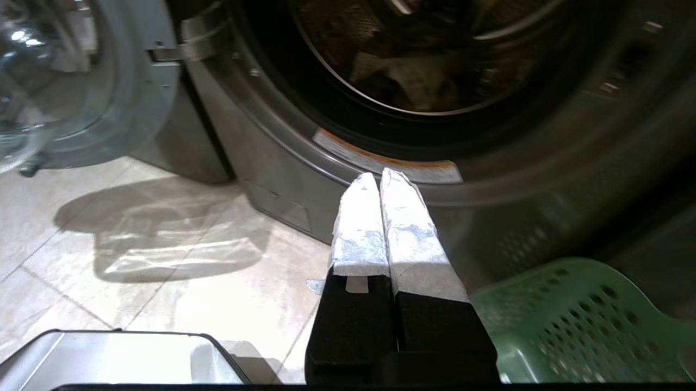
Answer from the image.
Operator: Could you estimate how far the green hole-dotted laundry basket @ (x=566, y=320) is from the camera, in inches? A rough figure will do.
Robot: about 23 in
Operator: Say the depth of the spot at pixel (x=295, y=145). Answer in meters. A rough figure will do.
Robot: about 0.59 m
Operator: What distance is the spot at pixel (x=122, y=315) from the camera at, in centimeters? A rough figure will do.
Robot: about 75 cm
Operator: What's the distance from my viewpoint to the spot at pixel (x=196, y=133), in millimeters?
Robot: about 761 mm
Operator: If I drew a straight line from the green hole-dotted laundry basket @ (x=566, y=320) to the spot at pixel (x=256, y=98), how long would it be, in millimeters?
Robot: about 626 mm
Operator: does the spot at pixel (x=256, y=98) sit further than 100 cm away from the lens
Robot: no
